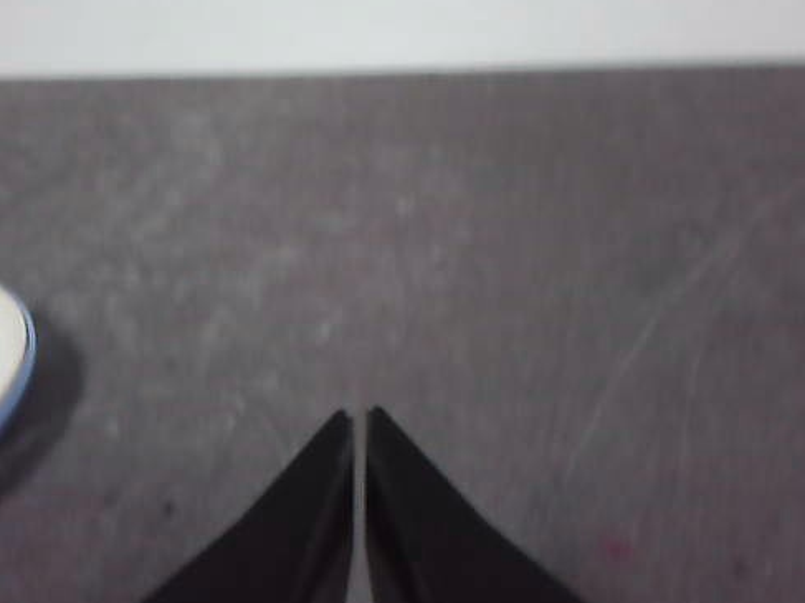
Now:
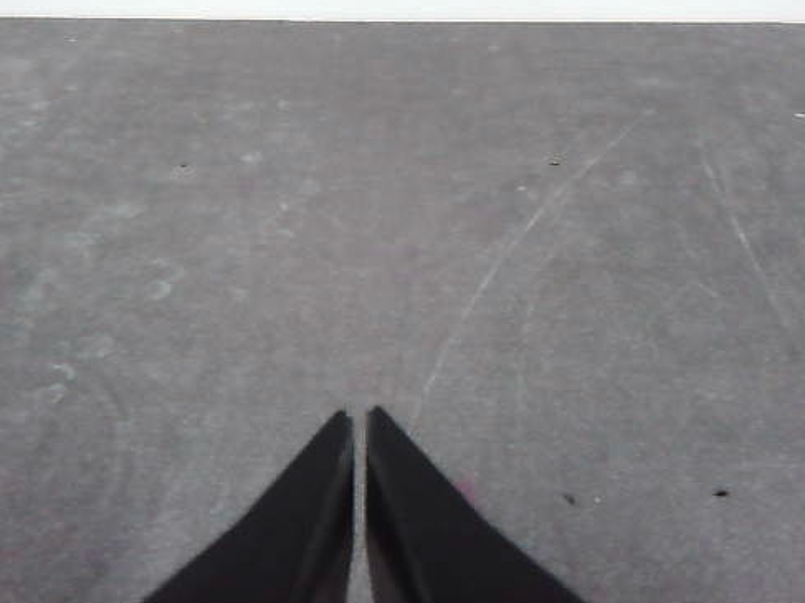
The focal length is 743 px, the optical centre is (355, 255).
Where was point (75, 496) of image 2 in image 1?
hidden
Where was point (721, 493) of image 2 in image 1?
out of view
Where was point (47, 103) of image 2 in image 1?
[221, 154]
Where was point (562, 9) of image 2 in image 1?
[729, 49]
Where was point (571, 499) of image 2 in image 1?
[739, 568]
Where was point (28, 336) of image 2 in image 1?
[205, 369]
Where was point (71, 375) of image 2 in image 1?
[242, 408]
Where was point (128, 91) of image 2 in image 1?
[292, 143]
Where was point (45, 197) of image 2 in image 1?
[219, 241]
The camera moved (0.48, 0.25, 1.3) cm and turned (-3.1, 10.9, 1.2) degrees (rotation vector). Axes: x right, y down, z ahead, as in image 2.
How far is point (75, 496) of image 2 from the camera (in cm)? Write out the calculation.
Match in image 1: hidden, so can't triangulate
Depth ≈ 24.8 cm
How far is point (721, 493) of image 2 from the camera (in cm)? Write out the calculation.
Match in image 1: out of view, so can't triangulate
Depth ≈ 25.9 cm
